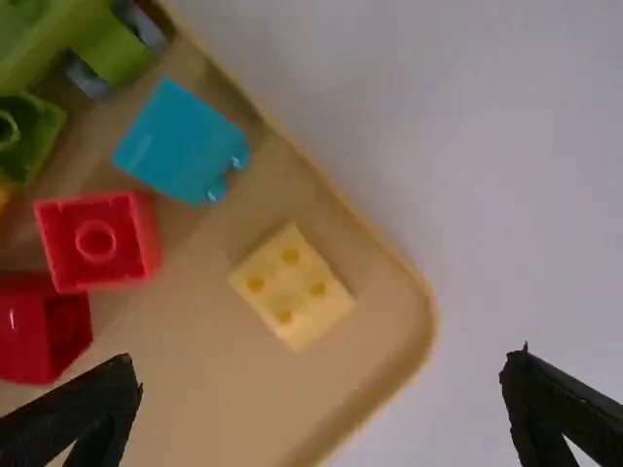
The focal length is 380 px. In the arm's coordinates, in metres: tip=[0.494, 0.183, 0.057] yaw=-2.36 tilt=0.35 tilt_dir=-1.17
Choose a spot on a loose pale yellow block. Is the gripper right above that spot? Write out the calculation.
Loose pale yellow block: at (292, 287)
Going straight down, the gripper lands at: (302, 306)
Error right in the picture ≈ -0.004 m
Error up in the picture ≈ 0.008 m
Picture right, in the arm's axes = (cos(yaw), sin(yaw)) = (cos(-2.36), sin(-2.36)) = (-0.710, -0.704)
Picture up, in the arm's axes = (-sin(yaw), cos(yaw)) = (0.704, -0.710)
Move = error right × picture right + error up × picture up = -0.004 × (-0.710, -0.704) + 0.008 × (0.704, -0.710) = (0.008, -0.003) m
Target = tip + move = (0.494, 0.183) + (0.008, -0.003) = (0.502, 0.180) m
Length of the move = √(0.008² + (-0.003)²) = 0.009 m
Lined up (within 0.02 m)? 0.009 < 0.02, so yes
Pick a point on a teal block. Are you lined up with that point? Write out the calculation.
Teal block: at (180, 142)
Going straight down, the gripper lands at: (302, 306)
Error right in the picture ≈ -0.041 m
Error up in the picture ≈ 0.061 m
Picture right, in the arm's axes = (cos(yaw), sin(yaw)) = (cos(-2.36), sin(-2.36)) = (-0.710, -0.704)
Picture up, in the arm's axes = (-sin(yaw), cos(yaw)) = (0.704, -0.710)
Move = error right × picture right + error up × picture up = -0.041 × (-0.710, -0.704) + 0.061 × (0.704, -0.710) = (0.072, -0.014) m
Target = tip + move = (0.494, 0.183) + (0.072, -0.014) = (0.566, 0.169) m
Length of the move = √(0.072² + (-0.014)²) = 0.073 m
Lined up (within 0.02 m)? 0.073 ≥ 0.02, so no
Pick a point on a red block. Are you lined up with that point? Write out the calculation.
Red block: at (96, 243)
Going straight down, the gripper lands at: (302, 306)
Error right in the picture ≈ -0.073 m
Error up in the picture ≈ 0.027 m
Picture right, in the arm's axes = (cos(yaw), sin(yaw)) = (cos(-2.36), sin(-2.36)) = (-0.710, -0.704)
Picture up, in the arm's axes = (-sin(yaw), cos(yaw)) = (0.704, -0.710)
Move = error right × picture right + error up × picture up = -0.073 × (-0.710, -0.704) + 0.027 × (0.704, -0.710) = (0.071, 0.032) m
Target = tip + move = (0.494, 0.183) + (0.071, 0.032) = (0.565, 0.215) m
Length of the move = √(0.071² + 0.032²) = 0.078 m
Lined up (within 0.02 m)? 0.078 ≥ 0.02, so no
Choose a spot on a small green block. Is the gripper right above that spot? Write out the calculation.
Small green block: at (28, 146)
Going straight down, the gripper lands at: (302, 306)
Error right in the picture ≈ -0.096 m
Error up in the picture ≈ 0.062 m
Picture right, in the arm's axes = (cos(yaw), sin(yaw)) = (cos(-2.36), sin(-2.36)) = (-0.710, -0.704)
Picture up, in the arm's axes = (-sin(yaw), cos(yaw)) = (0.704, -0.710)
Move = error right × picture right + error up × picture up = -0.096 × (-0.710, -0.704) + 0.062 × (0.704, -0.710) = (0.112, 0.024) m
Target = tip + move = (0.494, 0.183) + (0.112, 0.024) = (0.606, 0.207) m
Length of the move = √(0.112² + 0.024²) = 0.115 m
Lined up (within 0.02 m)? 0.115 ≥ 0.02, so no
